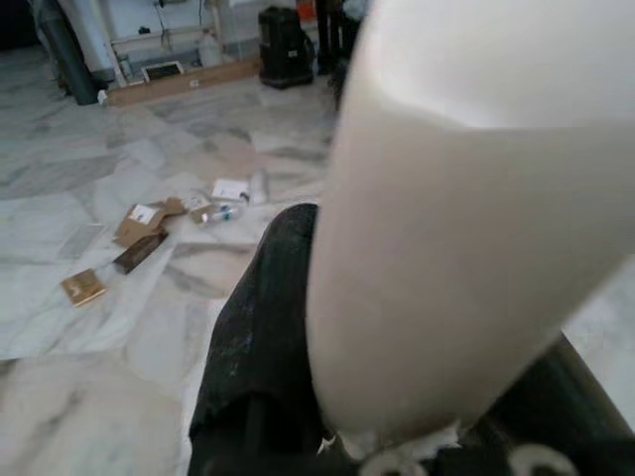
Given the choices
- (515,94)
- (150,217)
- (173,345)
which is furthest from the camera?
(150,217)

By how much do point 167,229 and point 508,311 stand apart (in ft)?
4.545

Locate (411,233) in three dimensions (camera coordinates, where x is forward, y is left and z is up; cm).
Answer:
(6.2, -1.4, 0.0)

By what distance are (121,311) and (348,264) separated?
1.159m

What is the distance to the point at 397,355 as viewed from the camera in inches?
2.91

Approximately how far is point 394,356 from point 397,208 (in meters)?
0.029

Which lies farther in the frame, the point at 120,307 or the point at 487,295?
the point at 120,307

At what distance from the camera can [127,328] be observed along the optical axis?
3.390 feet

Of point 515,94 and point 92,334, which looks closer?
point 515,94

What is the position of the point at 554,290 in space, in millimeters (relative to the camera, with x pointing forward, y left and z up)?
(63, -37, -9)

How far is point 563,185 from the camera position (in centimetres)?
5.3

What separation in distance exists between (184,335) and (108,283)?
0.335m

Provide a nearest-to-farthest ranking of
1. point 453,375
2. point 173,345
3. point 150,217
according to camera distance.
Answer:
1. point 453,375
2. point 173,345
3. point 150,217

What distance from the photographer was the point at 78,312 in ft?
3.563

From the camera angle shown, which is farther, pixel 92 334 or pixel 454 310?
pixel 92 334

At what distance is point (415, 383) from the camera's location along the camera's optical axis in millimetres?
77

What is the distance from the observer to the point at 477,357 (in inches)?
2.84

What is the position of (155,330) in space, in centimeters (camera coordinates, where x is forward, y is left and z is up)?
(102.2, 41.7, -24.9)

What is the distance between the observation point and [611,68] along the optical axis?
1.98 inches

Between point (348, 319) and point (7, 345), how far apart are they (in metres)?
1.264

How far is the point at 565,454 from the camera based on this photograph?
0.074 m

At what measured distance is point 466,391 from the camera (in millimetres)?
78

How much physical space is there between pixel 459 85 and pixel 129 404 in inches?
39.99
